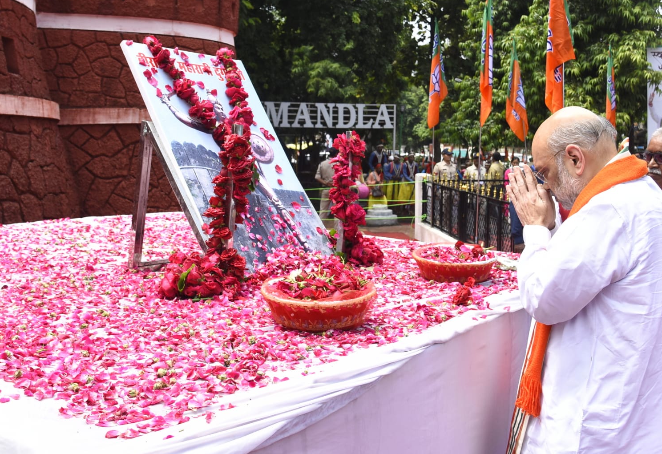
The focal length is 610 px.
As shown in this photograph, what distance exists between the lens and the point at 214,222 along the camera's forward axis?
399cm

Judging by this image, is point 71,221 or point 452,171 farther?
point 452,171

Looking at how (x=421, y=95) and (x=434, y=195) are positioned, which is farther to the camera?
(x=421, y=95)

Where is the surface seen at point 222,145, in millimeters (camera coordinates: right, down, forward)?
(-781, -584, 4404)

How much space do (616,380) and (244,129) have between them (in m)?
2.87

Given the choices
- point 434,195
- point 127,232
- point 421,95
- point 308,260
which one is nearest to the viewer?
point 308,260

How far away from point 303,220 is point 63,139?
18.8 ft

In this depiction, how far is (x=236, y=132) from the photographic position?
3991 mm

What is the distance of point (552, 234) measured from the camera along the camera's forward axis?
7.72 ft

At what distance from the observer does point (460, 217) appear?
8.93 meters

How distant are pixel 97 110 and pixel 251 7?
7375mm

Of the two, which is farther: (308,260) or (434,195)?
(434,195)

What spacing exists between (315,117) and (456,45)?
799cm

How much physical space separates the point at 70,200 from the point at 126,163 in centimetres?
100

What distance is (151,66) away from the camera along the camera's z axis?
489 centimetres

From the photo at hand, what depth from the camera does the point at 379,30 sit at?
1739 cm

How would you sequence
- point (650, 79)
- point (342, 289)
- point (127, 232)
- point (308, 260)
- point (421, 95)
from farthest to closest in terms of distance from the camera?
1. point (421, 95)
2. point (650, 79)
3. point (127, 232)
4. point (308, 260)
5. point (342, 289)

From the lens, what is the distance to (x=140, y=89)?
4595 millimetres

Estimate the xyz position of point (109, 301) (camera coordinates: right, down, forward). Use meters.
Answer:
(-1.40, 0.47, 3.89)

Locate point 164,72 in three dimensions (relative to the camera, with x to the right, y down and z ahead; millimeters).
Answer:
(-1347, -1250, 4971)

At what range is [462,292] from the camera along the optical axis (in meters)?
3.54

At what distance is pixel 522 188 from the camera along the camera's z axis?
2.25m

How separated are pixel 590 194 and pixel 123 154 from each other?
856 centimetres
